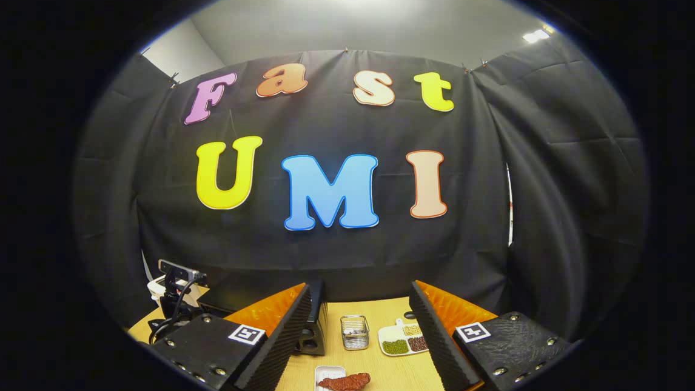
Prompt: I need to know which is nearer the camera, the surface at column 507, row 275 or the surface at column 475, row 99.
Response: The surface at column 507, row 275

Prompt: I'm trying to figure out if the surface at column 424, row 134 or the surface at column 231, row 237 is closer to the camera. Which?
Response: The surface at column 231, row 237

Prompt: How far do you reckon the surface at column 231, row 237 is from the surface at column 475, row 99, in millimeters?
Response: Approximately 1368 mm

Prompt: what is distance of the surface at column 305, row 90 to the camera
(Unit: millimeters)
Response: Approximately 687 mm

